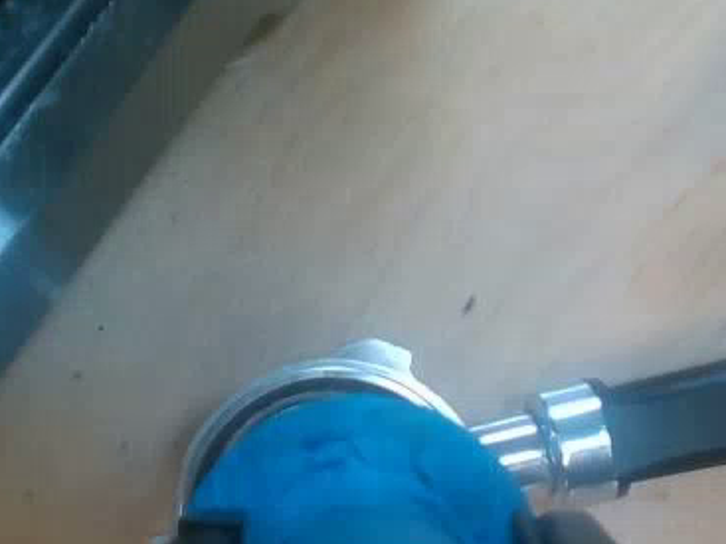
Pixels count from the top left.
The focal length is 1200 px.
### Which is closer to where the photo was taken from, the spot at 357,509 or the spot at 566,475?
the spot at 357,509

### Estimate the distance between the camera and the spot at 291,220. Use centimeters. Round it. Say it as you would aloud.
twenty-seven centimetres

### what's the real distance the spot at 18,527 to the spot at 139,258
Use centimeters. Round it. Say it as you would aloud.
six centimetres

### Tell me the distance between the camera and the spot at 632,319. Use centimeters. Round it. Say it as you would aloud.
twenty-eight centimetres

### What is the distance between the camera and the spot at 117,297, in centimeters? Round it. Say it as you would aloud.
twenty-six centimetres

